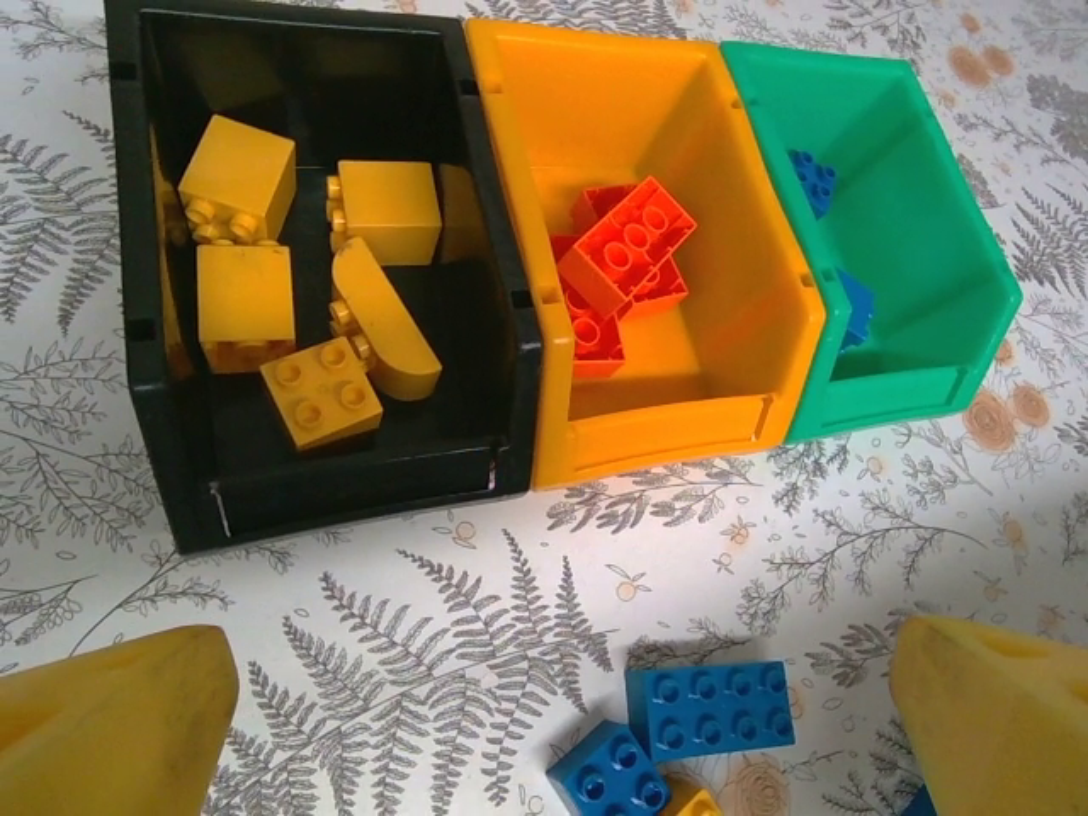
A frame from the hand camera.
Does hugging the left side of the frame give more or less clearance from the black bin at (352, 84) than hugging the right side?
Less.
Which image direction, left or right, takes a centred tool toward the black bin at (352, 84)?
Left.
